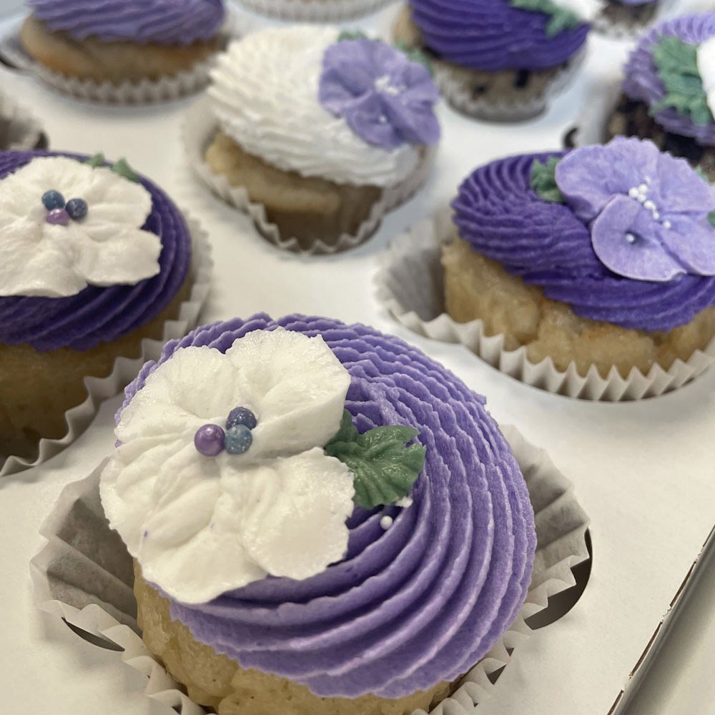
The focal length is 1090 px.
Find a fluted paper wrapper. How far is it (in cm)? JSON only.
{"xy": [240, 198], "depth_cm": 30.1}
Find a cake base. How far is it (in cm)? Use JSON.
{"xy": [110, 55], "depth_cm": 32.8}
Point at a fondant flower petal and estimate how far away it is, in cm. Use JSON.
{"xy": [289, 390], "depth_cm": 19.1}
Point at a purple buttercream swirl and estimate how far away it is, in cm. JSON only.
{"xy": [405, 566], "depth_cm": 19.3}
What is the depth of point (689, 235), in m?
0.254
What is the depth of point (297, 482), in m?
0.188
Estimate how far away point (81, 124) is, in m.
0.333
